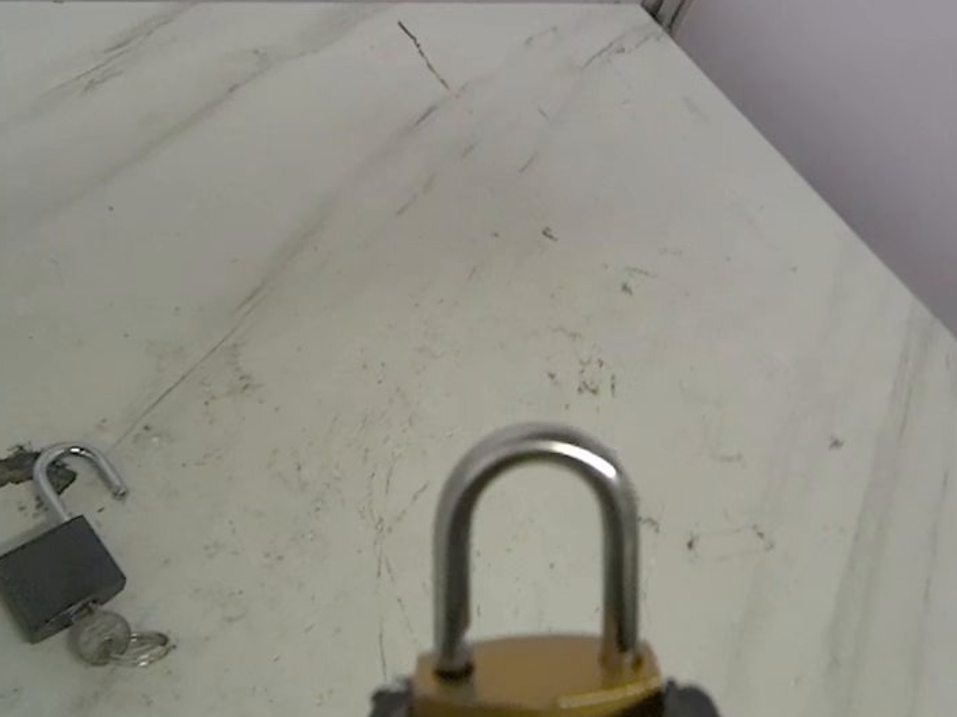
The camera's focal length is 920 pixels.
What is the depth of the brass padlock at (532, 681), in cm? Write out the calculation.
Real size: about 2.5 cm
Edges: (414, 681), (660, 681)
Size in the image = 660 - 414 = 246 px
Depth = focal length * real size / size in the image = 920 * 2.5 / 246 = 9.3 cm
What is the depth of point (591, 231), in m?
0.574
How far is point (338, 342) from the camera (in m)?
0.431
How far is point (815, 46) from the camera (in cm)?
78.6
